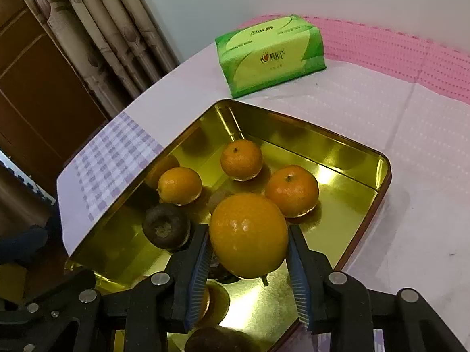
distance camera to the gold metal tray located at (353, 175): 18.8 cm.
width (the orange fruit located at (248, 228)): 3.4 cm.
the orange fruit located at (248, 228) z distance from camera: 10.2 cm.
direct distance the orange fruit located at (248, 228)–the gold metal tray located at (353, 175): 12.3 cm.
